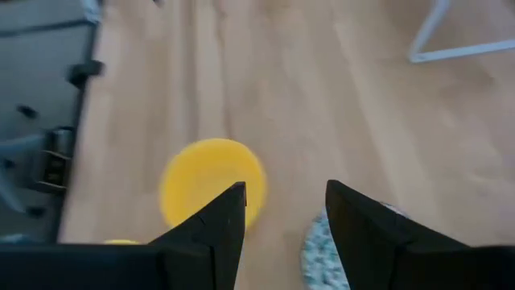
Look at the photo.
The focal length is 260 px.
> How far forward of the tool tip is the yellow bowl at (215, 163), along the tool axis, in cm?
20.4 centimeters.
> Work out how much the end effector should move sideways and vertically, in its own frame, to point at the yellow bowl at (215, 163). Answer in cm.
Left by 6.6 centimeters and down by 8.0 centimeters.
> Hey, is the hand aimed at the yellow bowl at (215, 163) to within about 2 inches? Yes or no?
No.
